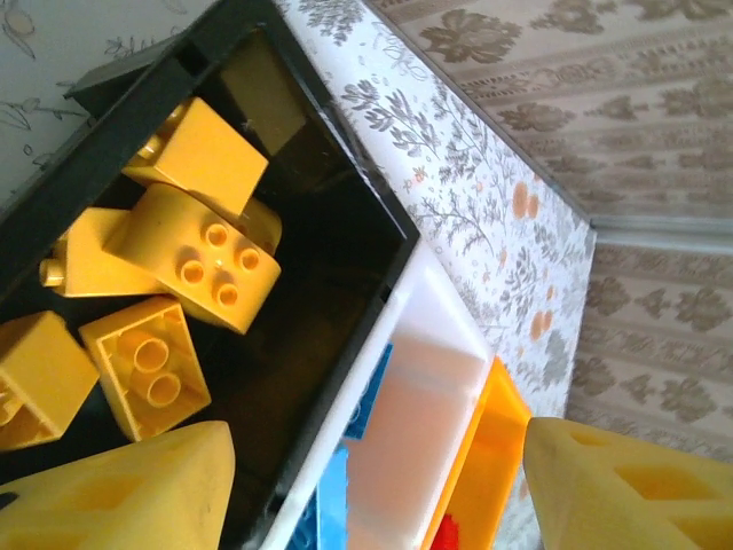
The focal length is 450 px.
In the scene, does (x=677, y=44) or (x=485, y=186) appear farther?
(x=485, y=186)

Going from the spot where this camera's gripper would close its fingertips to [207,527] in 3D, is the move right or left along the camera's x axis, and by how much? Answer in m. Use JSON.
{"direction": "left", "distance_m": 0.032}

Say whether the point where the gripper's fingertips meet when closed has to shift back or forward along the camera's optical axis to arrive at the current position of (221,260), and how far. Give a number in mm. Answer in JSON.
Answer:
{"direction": "forward", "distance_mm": 75}

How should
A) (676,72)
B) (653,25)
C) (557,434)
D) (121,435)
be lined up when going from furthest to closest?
(676,72), (653,25), (121,435), (557,434)

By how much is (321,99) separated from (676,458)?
13.4 cm

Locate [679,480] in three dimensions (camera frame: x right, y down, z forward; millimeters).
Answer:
(48, 32, 68)

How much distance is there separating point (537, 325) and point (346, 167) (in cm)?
47.9

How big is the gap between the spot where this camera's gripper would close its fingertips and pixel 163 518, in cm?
4.3

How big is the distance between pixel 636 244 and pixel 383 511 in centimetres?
68.8

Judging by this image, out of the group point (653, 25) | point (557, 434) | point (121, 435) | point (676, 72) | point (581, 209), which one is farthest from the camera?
point (581, 209)

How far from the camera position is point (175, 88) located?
11.1cm

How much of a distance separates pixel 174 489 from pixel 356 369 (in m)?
0.116

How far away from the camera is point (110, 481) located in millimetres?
71

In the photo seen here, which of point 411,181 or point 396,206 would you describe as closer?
point 396,206

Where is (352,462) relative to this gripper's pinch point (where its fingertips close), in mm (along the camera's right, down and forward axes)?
(-13, 83, 186)

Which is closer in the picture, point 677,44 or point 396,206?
point 396,206

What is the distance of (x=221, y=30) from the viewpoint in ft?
0.387

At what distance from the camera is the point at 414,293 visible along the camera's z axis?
0.226 metres

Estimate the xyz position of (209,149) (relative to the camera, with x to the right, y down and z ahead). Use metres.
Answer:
(-0.060, -0.047, 0.166)

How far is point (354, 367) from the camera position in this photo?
7.14 inches

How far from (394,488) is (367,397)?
0.177ft

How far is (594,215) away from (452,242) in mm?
492

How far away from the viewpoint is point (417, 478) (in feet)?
0.834

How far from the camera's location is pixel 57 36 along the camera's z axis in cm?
15.5

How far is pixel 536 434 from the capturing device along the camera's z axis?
8.6 cm

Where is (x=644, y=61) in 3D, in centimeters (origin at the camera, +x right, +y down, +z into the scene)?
(19.2, -15.0, 31.0)

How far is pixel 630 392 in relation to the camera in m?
0.727
